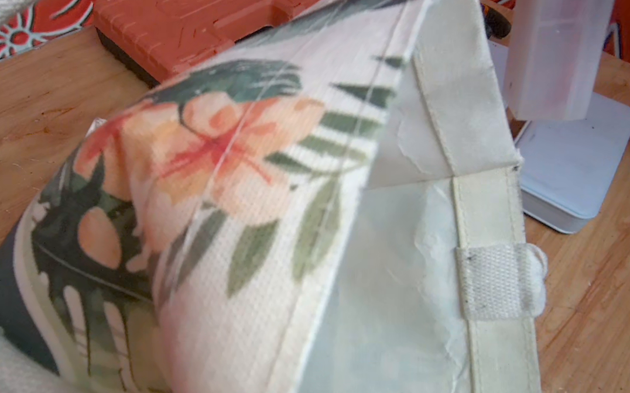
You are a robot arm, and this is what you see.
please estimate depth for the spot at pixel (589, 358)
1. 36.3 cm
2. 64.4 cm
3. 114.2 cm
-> 1
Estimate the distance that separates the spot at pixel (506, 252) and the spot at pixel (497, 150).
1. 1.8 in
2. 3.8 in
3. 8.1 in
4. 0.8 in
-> 1
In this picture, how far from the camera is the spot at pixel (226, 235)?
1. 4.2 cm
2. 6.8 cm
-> 2
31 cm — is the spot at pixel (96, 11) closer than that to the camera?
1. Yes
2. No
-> 2
